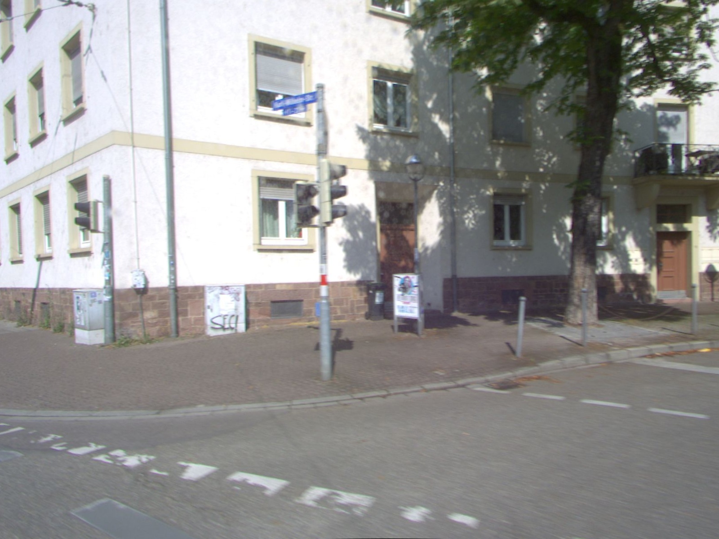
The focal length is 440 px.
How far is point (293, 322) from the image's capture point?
10702 millimetres

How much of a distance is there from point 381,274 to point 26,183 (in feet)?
34.8

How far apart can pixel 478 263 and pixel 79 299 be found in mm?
9882

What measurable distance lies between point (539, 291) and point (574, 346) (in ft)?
18.8

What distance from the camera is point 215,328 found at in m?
9.65

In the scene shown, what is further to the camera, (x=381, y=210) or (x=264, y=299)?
(x=381, y=210)

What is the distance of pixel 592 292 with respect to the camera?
955 cm

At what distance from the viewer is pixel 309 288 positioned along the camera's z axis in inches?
431

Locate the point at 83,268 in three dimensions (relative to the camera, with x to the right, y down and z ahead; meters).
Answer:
(-6.31, -0.02, 10.53)

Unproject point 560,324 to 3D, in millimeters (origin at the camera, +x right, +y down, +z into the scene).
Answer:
(4551, 1207, 9719)

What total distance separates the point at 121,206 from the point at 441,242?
25.7ft

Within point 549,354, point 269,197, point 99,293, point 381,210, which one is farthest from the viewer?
point 381,210

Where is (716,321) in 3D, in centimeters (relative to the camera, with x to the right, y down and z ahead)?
(856, 120, 1008)

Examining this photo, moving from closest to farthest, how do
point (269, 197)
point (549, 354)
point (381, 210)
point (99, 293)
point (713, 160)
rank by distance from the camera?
point (549, 354) → point (99, 293) → point (269, 197) → point (381, 210) → point (713, 160)

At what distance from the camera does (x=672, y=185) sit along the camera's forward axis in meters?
14.1

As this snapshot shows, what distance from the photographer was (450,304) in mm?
12441

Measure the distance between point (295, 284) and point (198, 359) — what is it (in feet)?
11.7

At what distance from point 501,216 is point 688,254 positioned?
251 inches

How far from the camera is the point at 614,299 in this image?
13790mm

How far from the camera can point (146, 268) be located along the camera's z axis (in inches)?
370

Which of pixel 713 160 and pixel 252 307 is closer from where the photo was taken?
pixel 252 307

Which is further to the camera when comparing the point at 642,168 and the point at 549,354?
the point at 642,168

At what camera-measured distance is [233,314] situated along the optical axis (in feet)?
32.2
